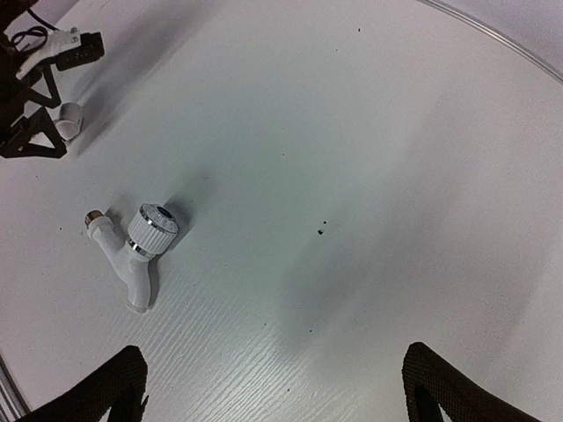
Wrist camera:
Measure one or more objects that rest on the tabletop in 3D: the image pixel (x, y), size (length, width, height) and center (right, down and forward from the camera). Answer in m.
1. white plastic faucet: [152, 229], [0.105, 0.081, 0.037], [-0.126, 0.024, 0.240] m

